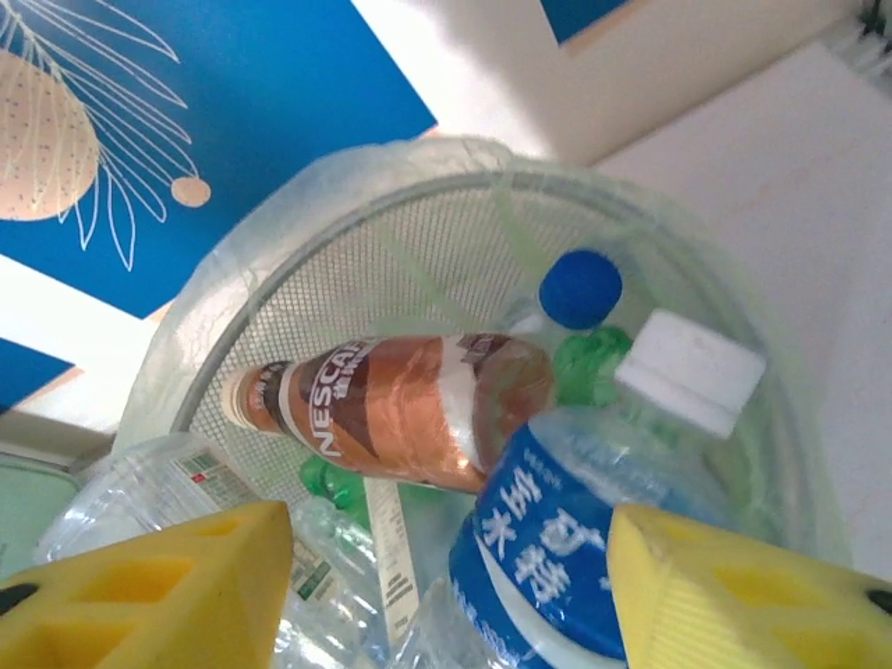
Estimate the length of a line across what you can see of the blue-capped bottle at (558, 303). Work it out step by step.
Real size: about 2.6 cm
Edge pixels: (540, 284), (585, 331)
Apparent size = sqrt((585 - 540)^2 + (331 - 284)^2) = 65 px
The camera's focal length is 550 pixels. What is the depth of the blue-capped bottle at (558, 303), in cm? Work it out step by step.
Depth = focal length * real size / apparent size = 550 * 2.6 / 65 = 22.0 cm
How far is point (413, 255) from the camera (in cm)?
28.2
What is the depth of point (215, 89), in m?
0.442
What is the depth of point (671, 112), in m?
0.550
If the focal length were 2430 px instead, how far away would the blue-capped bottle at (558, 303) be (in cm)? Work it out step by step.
Depth = focal length * real size / apparent size = 2430 * 2.6 / 65 = 97.2 cm
